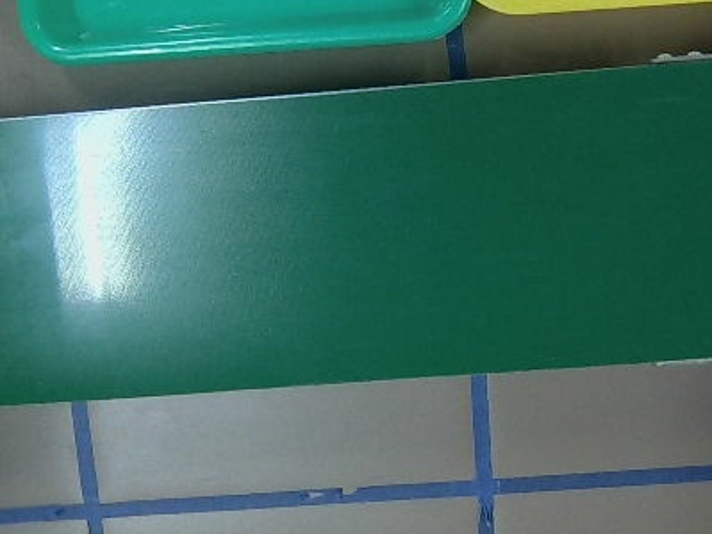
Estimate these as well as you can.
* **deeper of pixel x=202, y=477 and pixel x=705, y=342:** Pixel x=202, y=477
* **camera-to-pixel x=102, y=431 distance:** 53cm
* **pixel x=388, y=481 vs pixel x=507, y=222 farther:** Pixel x=388, y=481
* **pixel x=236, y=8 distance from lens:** 48cm
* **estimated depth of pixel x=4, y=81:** 50cm
